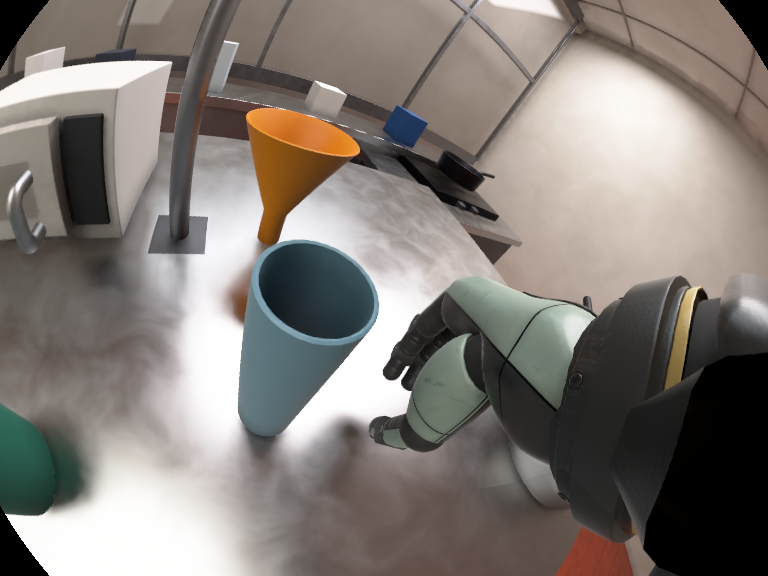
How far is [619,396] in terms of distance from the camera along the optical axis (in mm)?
29

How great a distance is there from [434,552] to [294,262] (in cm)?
25.3

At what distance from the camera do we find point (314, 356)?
75 mm

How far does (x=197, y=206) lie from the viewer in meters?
0.267

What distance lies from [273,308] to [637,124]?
2915mm

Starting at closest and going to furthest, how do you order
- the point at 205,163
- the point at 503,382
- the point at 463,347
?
1. the point at 503,382
2. the point at 463,347
3. the point at 205,163

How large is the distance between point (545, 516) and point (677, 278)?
0.367 meters

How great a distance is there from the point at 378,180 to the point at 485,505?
2.066 feet

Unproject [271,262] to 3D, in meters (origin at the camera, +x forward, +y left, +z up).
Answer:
(0.088, 0.040, 0.009)

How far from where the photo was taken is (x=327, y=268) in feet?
0.345

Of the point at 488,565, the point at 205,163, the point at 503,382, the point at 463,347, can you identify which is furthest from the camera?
the point at 205,163

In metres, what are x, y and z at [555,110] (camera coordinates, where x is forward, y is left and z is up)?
(1.867, -1.730, 1.791)

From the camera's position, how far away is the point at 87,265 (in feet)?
0.467

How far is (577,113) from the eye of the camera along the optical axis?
1690 millimetres

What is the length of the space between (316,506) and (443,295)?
0.175 meters

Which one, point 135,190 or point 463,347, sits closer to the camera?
point 463,347

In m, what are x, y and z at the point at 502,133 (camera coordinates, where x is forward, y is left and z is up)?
(2.406, -1.315, 1.714)

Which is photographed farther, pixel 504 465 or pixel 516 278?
pixel 516 278

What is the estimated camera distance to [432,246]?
493 mm

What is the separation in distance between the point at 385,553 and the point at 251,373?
18.4 centimetres

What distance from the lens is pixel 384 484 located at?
17.8 centimetres

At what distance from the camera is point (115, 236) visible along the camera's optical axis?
175 mm
